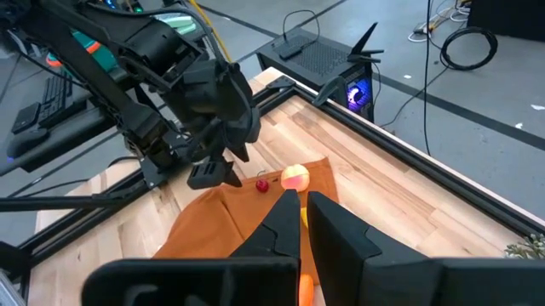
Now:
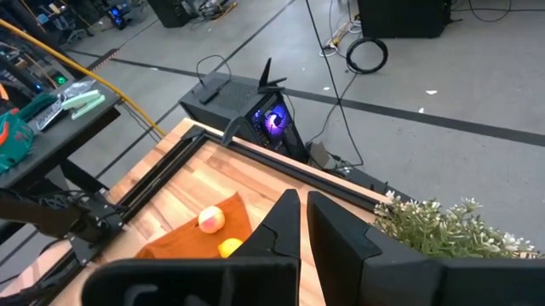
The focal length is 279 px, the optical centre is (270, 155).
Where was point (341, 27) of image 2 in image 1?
[441, 12]
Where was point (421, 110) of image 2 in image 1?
[518, 126]
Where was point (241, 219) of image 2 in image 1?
[327, 186]
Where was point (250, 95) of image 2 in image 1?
[338, 61]
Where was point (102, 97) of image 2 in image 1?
[193, 25]
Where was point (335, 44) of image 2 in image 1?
[429, 30]
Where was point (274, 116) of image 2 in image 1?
[356, 91]
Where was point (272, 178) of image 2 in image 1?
[369, 153]
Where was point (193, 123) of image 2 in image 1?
[281, 74]
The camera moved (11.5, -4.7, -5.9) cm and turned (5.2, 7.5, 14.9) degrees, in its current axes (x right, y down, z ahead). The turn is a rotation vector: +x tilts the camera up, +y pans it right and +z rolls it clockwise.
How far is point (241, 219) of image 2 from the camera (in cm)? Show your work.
Match in image 1: (327, 186)
Lens distortion: small
Without the rotation = (327, 186) rotated by (-5.2, -7.5, -14.9) degrees = (300, 200)
Disparity in x = 300 − 241 = 59 px
Pixels from centre = 300 − 270 = 30 px
Depth = (focal length × move right − pixels from centre × move ahead) ÷ disparity = (279 × 11.5 − 30 × (-5.9)) ÷ 59 = (3208.5 − (-177)) ÷ 59 = 3385.5 ÷ 59 = 57.4 cm
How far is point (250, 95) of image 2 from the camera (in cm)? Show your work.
Match in image 1: (338, 61)
Lens distortion: small
Without the rotation = (338, 61) rotated by (-5.2, -7.5, -14.9) degrees = (277, 81)
Disparity in x = 277 − 250 = 27 px
Pixels from centre = 277 − 270 = 7 px
Depth = (focal length × move right − pixels from centre × move ahead) ÷ disparity = (279 × 11.5 − 7 × (-5.9)) ÷ 27 = (3208.5 − (-41.3)) ÷ 27 = 3249.8 ÷ 27 = 120.4 cm
